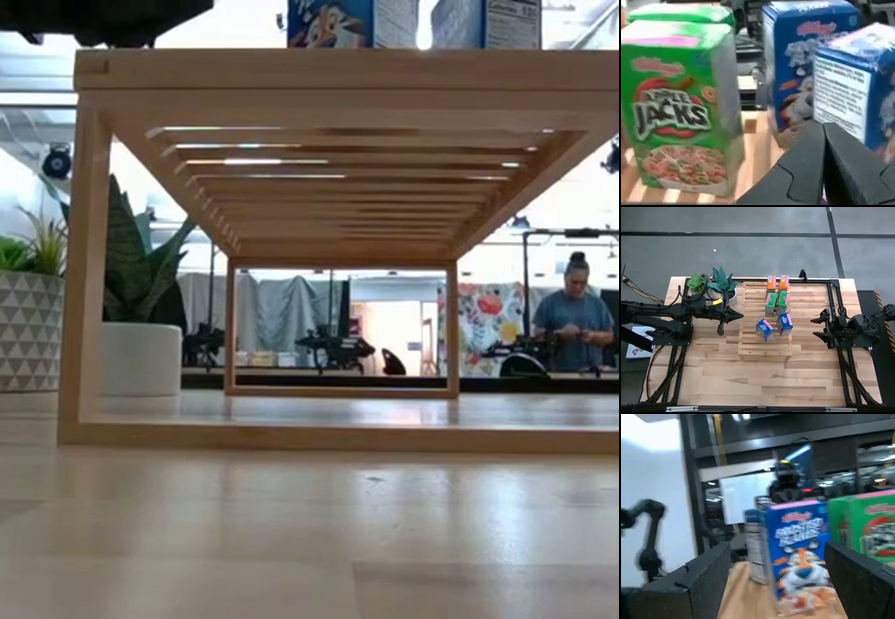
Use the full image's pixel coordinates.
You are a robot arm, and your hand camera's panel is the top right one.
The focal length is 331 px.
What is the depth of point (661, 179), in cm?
24.9
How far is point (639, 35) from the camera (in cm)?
20.7
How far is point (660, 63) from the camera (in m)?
0.20
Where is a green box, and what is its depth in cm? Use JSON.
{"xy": [676, 103], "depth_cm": 21.4}
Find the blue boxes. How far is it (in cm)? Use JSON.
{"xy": [871, 94], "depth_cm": 16.7}
